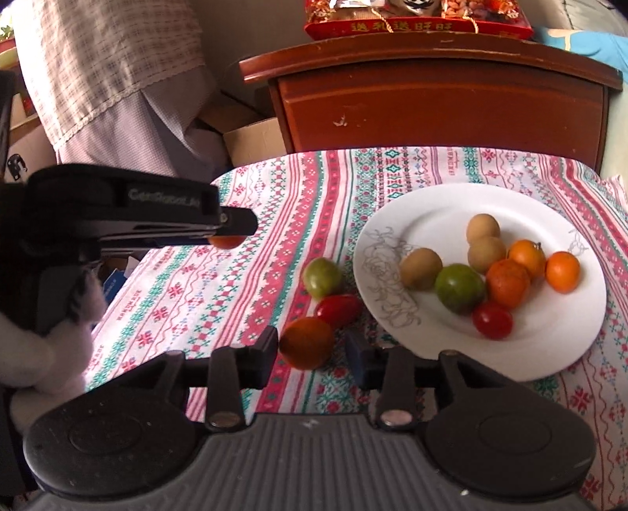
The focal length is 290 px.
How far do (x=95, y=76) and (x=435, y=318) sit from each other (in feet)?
1.838

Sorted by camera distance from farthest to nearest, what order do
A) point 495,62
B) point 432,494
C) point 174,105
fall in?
1. point 174,105
2. point 495,62
3. point 432,494

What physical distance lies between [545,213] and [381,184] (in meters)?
0.178

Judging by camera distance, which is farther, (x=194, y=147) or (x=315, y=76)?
(x=194, y=147)

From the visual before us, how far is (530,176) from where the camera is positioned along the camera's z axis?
0.256 m

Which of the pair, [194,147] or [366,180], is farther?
[194,147]

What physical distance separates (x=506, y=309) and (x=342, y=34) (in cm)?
50.6

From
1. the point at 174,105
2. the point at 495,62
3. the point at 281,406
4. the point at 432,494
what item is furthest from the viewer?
the point at 174,105

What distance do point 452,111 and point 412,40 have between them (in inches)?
3.66

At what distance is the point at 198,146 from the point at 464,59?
41.7 cm

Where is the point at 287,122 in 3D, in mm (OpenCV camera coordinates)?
(-28, -173, 325)

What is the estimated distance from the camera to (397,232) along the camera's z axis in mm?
232

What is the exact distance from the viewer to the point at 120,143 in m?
0.388

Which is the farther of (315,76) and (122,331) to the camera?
(315,76)

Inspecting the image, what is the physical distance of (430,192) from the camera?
0.259m

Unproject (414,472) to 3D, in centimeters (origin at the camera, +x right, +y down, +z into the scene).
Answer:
(1.9, 3.7, 4.0)

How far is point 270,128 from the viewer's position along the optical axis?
44.8cm

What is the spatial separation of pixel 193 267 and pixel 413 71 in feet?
1.008

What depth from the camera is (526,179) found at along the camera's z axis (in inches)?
10.06

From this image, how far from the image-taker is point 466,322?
15.9 centimetres

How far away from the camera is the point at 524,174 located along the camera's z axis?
260mm

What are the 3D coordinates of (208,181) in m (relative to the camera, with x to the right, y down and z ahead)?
(-0.184, -0.151, 0.491)

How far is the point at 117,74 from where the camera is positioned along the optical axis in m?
0.318
